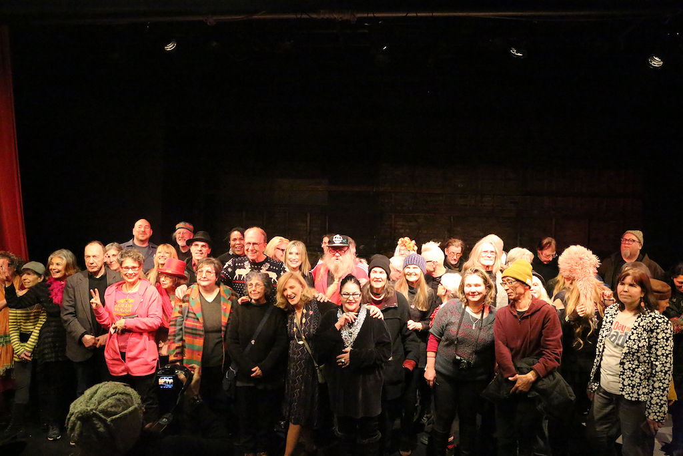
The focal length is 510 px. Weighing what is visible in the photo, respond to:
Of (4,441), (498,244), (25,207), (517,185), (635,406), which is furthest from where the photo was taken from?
(517,185)

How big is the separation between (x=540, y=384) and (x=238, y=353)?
2.30 meters

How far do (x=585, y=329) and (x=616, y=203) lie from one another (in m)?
4.54

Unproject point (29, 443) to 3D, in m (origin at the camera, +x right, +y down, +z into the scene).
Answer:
(-2.65, 1.83, 4.36)

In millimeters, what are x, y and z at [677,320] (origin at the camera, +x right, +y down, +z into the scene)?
(2967, 817, 4523)

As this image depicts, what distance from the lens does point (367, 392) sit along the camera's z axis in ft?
12.7

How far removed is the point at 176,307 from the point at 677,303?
14.5 feet

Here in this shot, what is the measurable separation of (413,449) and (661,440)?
2.18 m

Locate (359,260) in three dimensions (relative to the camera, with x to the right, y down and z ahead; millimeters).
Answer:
(191, 341, 5352)

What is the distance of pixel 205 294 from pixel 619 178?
6724 millimetres

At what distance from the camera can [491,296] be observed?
4.00 metres

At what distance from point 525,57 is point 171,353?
211 inches

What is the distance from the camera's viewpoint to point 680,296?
4.68m

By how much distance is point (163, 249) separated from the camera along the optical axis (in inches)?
218

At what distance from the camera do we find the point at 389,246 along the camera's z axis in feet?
27.3

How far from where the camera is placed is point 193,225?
8.41m

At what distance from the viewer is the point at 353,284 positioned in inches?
152

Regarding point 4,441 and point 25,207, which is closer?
point 4,441

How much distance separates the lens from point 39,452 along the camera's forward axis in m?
4.21

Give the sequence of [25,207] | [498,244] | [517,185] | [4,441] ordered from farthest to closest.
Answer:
1. [517,185]
2. [25,207]
3. [498,244]
4. [4,441]

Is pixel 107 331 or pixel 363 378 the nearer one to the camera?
pixel 363 378

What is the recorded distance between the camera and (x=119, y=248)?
5.19 meters

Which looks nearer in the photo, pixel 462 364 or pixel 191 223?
pixel 462 364
